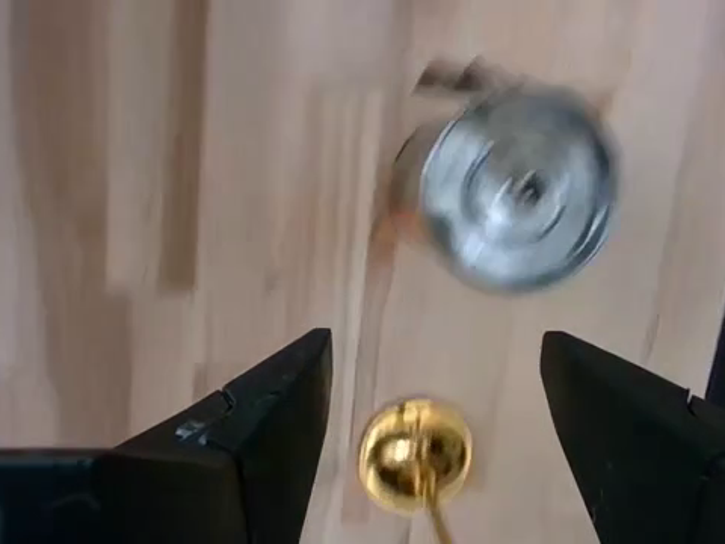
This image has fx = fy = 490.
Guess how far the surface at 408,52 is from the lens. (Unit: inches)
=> 10.0 in
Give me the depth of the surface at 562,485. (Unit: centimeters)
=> 30.8 cm
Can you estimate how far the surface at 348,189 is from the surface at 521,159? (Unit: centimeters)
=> 10.7 cm
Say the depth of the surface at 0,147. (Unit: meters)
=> 0.245 m
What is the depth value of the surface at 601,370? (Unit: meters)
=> 0.081 m
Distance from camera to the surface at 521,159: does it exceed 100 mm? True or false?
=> True
